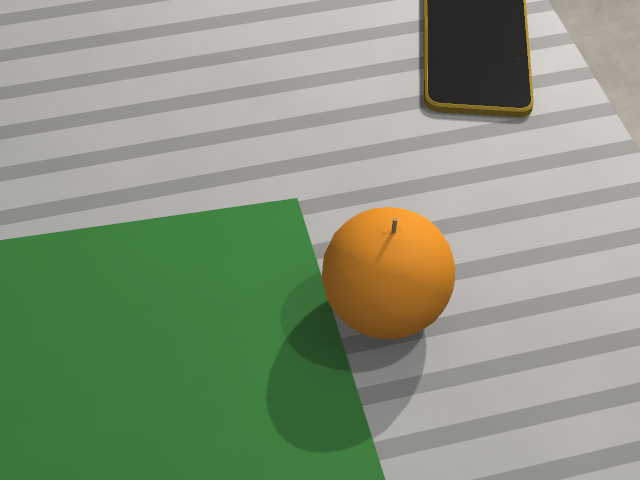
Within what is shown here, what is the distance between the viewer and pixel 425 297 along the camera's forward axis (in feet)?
2.725

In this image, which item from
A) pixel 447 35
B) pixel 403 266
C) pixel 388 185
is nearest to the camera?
pixel 403 266

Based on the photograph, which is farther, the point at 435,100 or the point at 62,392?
the point at 435,100

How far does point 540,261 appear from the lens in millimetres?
920

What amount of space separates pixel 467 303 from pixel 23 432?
0.265 metres

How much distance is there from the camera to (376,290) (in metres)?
0.825

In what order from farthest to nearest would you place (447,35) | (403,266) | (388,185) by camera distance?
(447,35)
(388,185)
(403,266)

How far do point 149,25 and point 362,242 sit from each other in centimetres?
29.4

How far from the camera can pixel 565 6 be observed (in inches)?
81.99

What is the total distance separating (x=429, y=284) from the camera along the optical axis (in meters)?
0.830

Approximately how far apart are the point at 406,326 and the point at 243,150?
0.633ft

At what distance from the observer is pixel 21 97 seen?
3.255ft

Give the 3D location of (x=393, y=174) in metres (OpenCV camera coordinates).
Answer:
(0.046, -0.041, 0.962)

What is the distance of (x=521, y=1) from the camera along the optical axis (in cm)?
106.8

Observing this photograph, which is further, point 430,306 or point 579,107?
point 579,107

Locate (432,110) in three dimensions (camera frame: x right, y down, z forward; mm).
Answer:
(73, -85, 1000)

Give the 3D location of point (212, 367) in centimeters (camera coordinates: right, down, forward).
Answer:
(-6.0, 7.1, 85.3)

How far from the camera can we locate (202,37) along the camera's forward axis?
103.9cm

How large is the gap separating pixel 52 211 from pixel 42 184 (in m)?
0.024

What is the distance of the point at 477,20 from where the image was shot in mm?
1053

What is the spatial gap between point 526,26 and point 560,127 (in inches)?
3.63

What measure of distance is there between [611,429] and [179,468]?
237 millimetres
